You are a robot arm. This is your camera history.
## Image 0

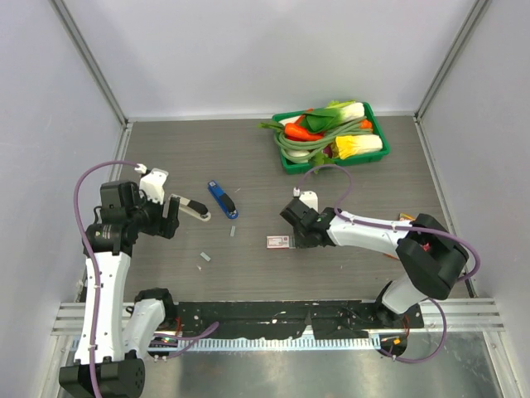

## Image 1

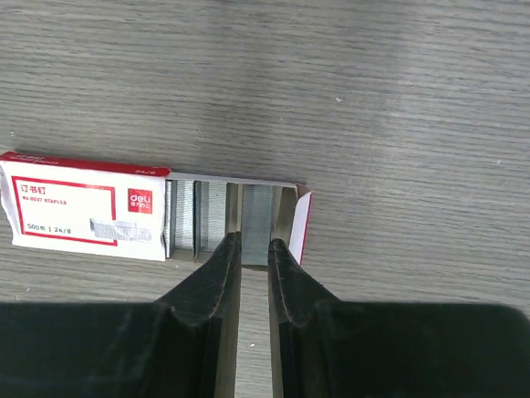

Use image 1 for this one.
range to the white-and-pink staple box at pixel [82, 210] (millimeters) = 145
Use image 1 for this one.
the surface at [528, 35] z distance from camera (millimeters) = 127
